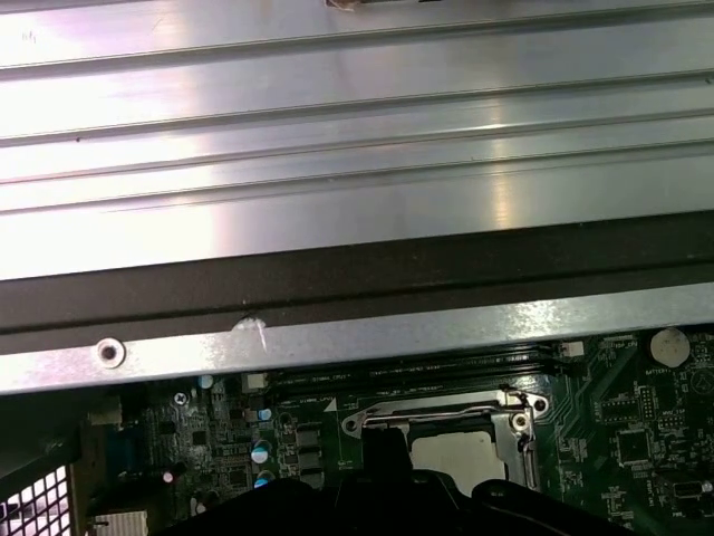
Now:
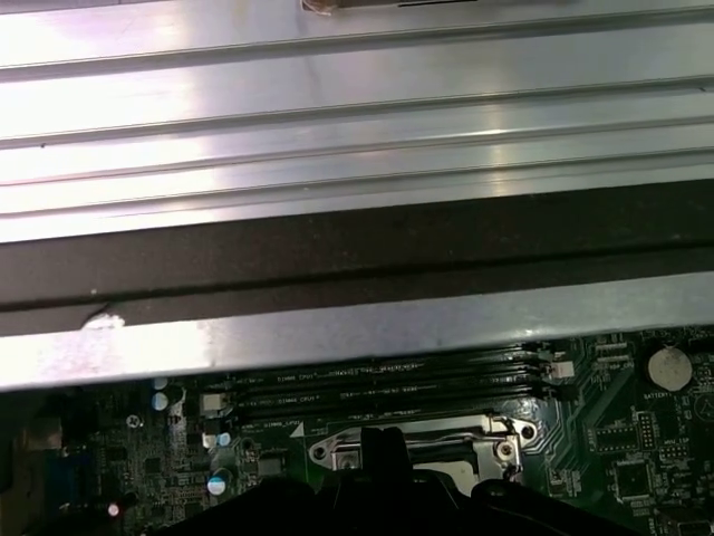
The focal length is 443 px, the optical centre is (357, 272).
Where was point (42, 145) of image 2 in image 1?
[78, 139]
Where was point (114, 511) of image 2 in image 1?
[168, 478]
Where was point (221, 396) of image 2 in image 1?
[264, 376]
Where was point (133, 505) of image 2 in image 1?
[183, 473]
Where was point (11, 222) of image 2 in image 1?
[53, 214]
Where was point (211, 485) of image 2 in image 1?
[254, 454]
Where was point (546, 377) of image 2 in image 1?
[557, 356]
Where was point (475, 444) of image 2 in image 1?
[493, 416]
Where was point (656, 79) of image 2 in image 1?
[665, 73]
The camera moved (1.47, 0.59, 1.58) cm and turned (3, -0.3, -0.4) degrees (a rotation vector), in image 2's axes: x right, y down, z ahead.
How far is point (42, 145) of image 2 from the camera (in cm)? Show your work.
Same point in image 1: (78, 139)
Lens distortion: small
Without the rotation = (78, 139) rotated by (-3, 0.3, 0.4) degrees = (86, 162)
Disparity in x = 86 - 42 = 44 px
Pixels from centre = 86 - 357 = -271 px
Depth = (focal length · move right - pixels from centre · move ahead) / disparity = (443 · 1.47 - (-271) · 1.58) / 44 = (651.21 - (-428.18)) / 44 = 1079.39 / 44 = 24.5 cm
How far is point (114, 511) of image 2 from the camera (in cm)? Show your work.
Same point in image 1: (168, 478)
Lens distortion: small
Without the rotation = (168, 478) rotated by (-3, 0.3, 0.4) degrees = (164, 505)
Disparity in x = 164 - 114 = 50 px
Pixels from centre = 164 - 357 = -193 px
Depth = (focal length · move right - pixels from centre · move ahead) / disparity = (443 · 1.47 - (-193) · 1.58) / 50 = (651.21 - (-304.94)) / 50 = 956.15 / 50 = 19.1 cm
